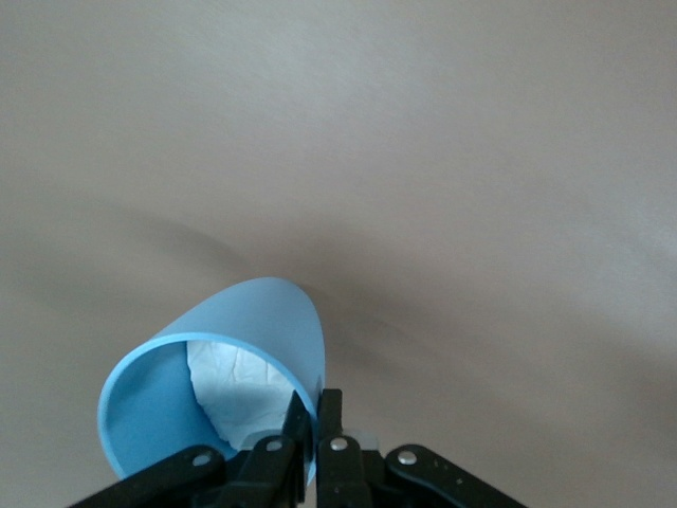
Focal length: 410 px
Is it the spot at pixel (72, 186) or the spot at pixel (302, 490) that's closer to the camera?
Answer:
The spot at pixel (302, 490).
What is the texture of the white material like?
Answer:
It looks soft and crinkled, like crumpled tissue.
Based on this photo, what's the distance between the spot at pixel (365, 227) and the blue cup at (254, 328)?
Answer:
15.4 cm.
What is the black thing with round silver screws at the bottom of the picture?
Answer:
A robot gripper
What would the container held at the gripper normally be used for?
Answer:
It is normally used for holding drinks.
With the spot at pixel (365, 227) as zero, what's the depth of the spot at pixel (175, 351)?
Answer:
-9.2 cm.
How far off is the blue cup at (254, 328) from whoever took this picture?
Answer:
14.4 cm.
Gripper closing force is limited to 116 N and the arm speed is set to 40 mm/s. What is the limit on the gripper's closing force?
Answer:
116 N
